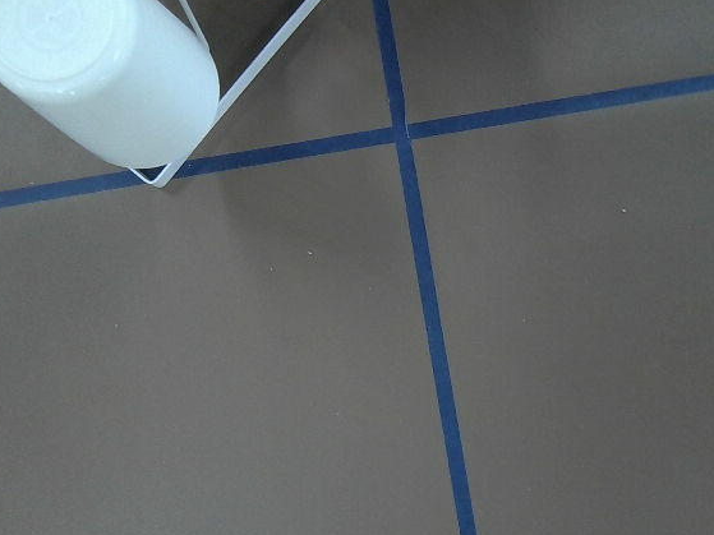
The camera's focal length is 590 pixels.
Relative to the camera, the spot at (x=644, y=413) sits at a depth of 36 cm.
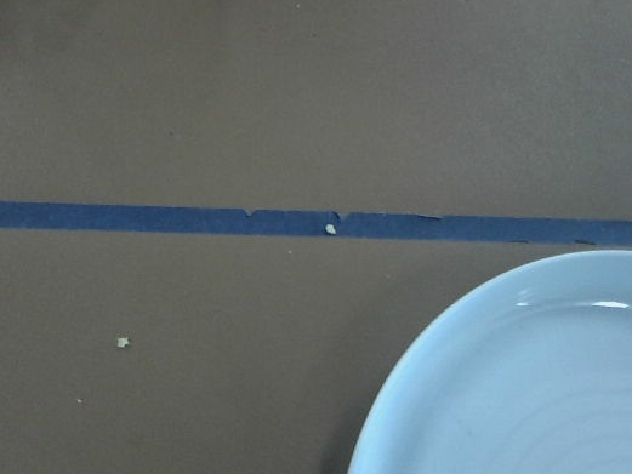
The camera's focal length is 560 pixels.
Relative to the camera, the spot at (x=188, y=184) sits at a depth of 20 cm.
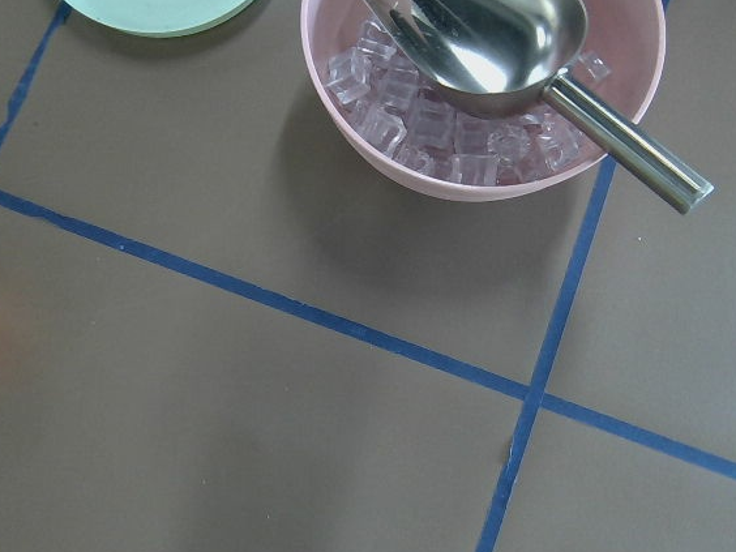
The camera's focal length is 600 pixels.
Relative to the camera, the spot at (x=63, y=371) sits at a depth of 38 cm.
